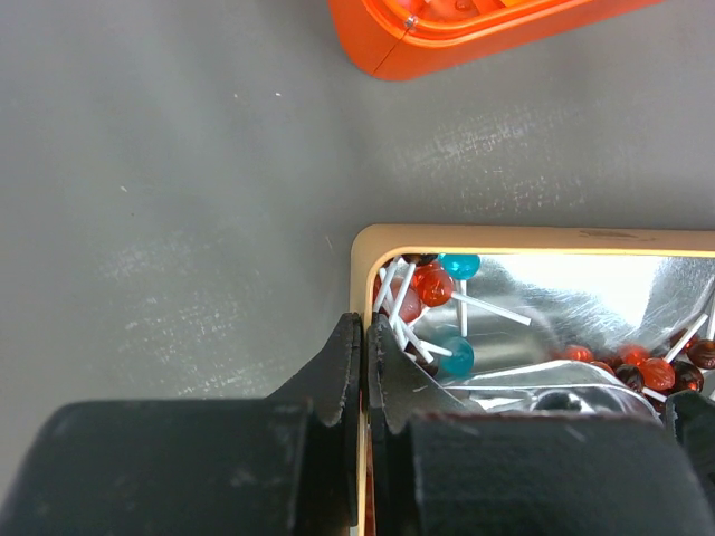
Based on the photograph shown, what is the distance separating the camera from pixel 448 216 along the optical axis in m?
0.175

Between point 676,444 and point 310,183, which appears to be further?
point 310,183

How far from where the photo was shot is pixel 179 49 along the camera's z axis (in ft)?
0.488

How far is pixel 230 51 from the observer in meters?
0.151

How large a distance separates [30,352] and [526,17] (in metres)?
0.204

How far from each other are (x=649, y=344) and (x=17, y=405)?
0.850 ft

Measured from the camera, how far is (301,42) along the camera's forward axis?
153 mm

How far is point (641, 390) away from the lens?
0.171 meters

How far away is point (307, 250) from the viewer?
0.171m

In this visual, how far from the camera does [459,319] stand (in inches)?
6.85

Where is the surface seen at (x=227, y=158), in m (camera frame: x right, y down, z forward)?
(-0.050, -0.041, 0.159)

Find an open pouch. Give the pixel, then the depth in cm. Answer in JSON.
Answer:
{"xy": [603, 290], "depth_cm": 17.6}

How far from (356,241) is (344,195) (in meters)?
0.019

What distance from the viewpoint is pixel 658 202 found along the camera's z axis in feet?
0.610

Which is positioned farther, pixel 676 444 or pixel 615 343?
pixel 615 343

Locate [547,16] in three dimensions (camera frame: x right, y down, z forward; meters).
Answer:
(0.049, -0.067, 0.114)

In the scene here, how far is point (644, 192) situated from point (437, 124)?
3.77 inches
